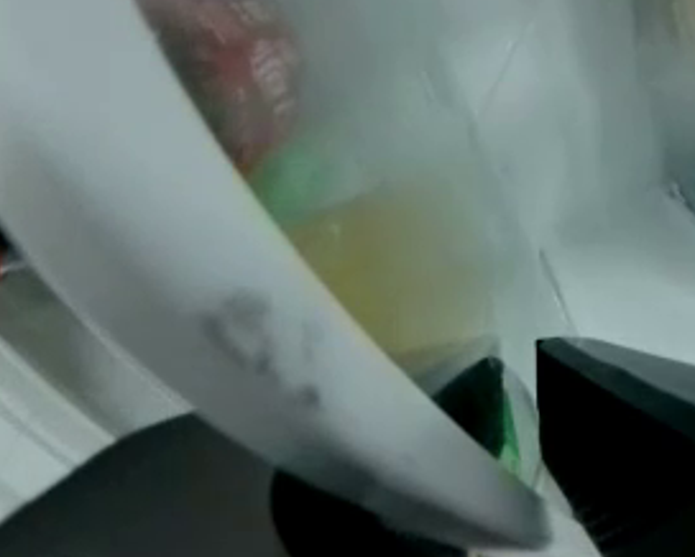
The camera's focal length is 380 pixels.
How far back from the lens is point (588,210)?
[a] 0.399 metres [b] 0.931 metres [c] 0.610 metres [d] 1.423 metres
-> [a]
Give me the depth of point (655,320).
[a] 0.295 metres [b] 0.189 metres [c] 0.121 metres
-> [a]
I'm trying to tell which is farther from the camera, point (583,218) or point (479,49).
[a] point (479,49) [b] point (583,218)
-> [b]
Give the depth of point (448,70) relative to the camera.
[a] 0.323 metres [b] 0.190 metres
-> [a]
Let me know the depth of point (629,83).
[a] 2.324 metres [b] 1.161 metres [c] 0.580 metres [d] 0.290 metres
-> [d]
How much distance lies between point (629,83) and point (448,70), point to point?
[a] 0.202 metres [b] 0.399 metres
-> [a]
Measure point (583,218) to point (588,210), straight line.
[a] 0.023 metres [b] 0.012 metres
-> [b]
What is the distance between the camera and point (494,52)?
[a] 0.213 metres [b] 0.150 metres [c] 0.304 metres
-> [c]
